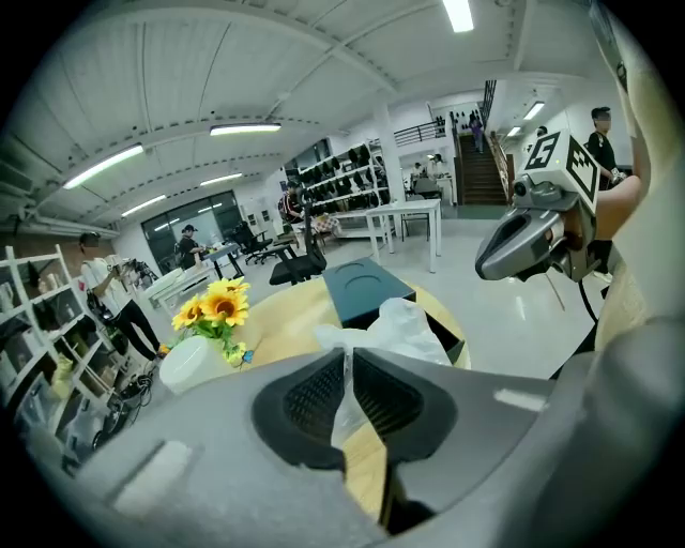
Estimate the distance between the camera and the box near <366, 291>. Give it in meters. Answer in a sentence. I'd estimate 0.3 meters.
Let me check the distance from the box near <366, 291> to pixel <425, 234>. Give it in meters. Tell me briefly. Around 3.1 meters, point to point.
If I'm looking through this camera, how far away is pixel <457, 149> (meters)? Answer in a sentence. I'd estimate 3.3 meters.
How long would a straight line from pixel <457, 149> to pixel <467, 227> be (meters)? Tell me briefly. Best guess: 2.7 meters.
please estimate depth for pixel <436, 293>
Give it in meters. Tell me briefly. Estimated at 1.4 meters.
